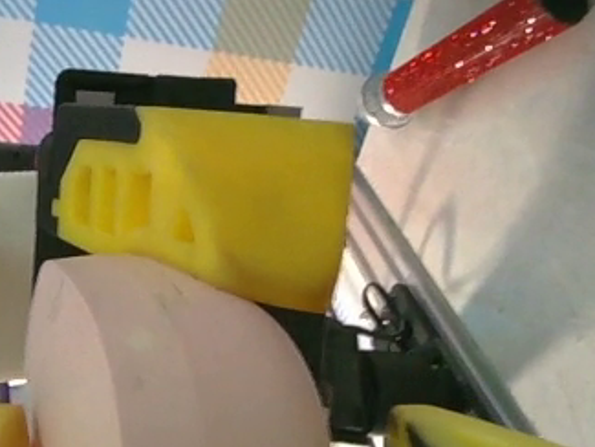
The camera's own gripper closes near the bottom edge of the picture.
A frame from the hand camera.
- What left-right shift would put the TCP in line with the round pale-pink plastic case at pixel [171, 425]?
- left: 4 mm
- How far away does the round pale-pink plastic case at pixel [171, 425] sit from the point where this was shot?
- about 70 mm
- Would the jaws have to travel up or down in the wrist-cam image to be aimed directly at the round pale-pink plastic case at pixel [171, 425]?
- up
